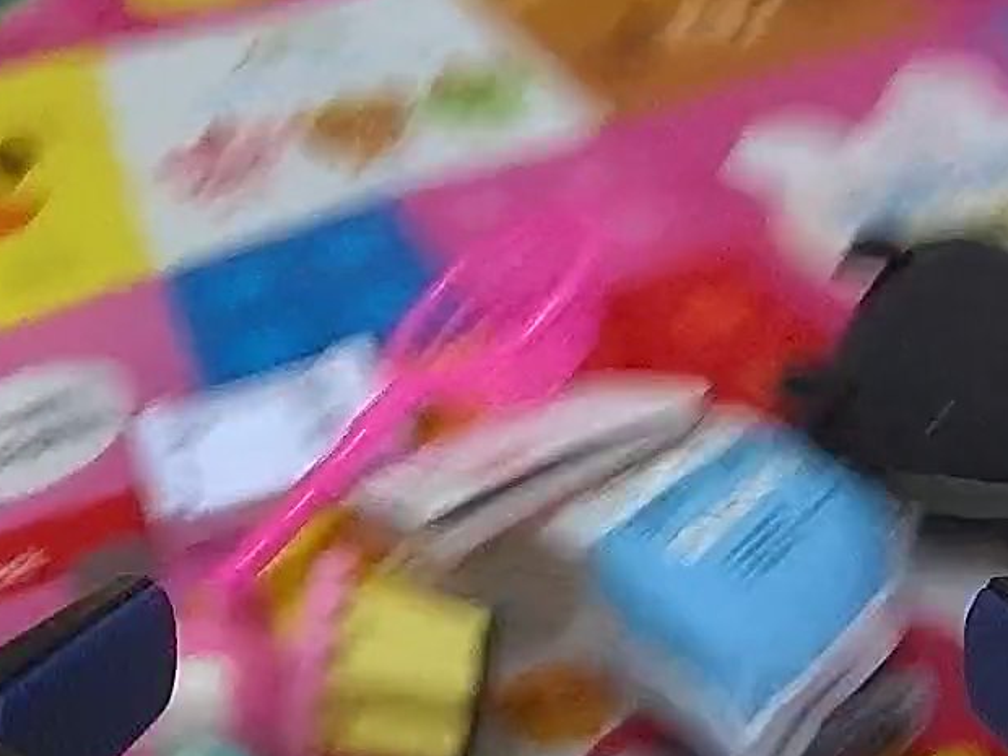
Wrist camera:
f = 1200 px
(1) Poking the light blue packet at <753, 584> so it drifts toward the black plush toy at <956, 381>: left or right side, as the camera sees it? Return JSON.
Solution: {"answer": "left"}
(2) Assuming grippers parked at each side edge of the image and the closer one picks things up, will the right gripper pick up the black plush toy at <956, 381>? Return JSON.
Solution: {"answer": "yes"}
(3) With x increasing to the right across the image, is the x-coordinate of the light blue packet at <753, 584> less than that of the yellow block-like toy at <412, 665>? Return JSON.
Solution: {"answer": "no"}
